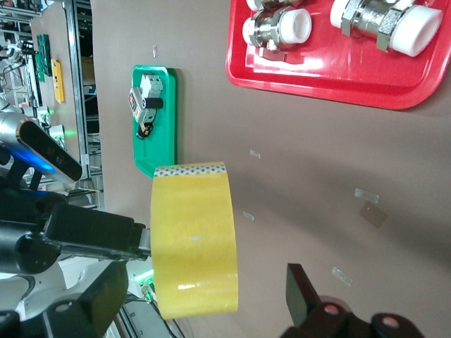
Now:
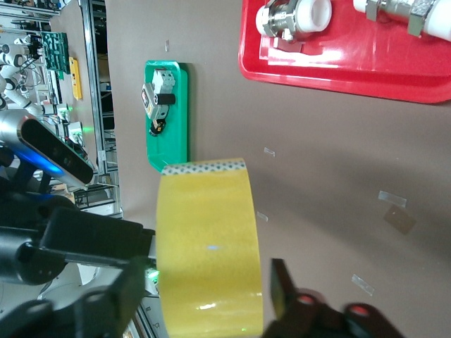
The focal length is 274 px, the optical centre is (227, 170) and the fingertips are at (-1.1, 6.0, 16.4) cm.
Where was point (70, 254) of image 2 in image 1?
[68, 245]
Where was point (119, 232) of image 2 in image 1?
[113, 225]
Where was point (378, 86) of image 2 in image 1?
[353, 93]
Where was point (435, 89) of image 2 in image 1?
[401, 97]
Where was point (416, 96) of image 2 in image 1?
[386, 103]
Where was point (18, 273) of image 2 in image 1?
[17, 263]
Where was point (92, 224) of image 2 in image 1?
[89, 218]
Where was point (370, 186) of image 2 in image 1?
[347, 184]
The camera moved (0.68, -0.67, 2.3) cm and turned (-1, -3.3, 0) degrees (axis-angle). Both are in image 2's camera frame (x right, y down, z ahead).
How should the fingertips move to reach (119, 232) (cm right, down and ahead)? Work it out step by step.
In image 1: (113, 225)
Lens distortion: small
With the camera's turn undone = (113, 225) rotated by (1, 3.3, 0) degrees = (131, 219)
Shift in y = 219 − 232 = -13 px
Pixels from centre = 219 − 170 = 49 px
Depth = (focal length × move down − pixels from centre × move ahead) / shift = (274 × (-0.67) − 49 × 2.3) / (-13) = (-183.58 − 112.7) / (-13) = -296.28 / (-13) = 22.8 cm
Right of the camera ≈ -9.1 cm
Down from the camera ≈ 5.3 cm
From the fingertips = (right, down, depth) − fingertips = (-9.1, 5.3, 22.8) − (-1.1, 6.0, 16.4) = (-8.0, -0.7, 6.4) cm
Would closing now pinch that exact spot? no
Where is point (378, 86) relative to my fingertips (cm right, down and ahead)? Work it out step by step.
In image 1: (353, 93)
Lens distortion: small
With the camera's turn undone = (353, 93) rotated by (1, 3.3, 0) degrees = (373, 85)
Shift in x = 373 − 378 = -5 px, too small to triangulate
Depth ≈ 29.2 cm
Right of the camera ≈ 16.3 cm
Down from the camera ≈ -9.1 cm
From the fingertips = (right, down, depth) − fingertips = (16.3, -9.1, 29.2) − (-1.1, 6.0, 16.4) = (17.4, -15.1, 12.8) cm
Would closing now pinch that exact spot? no
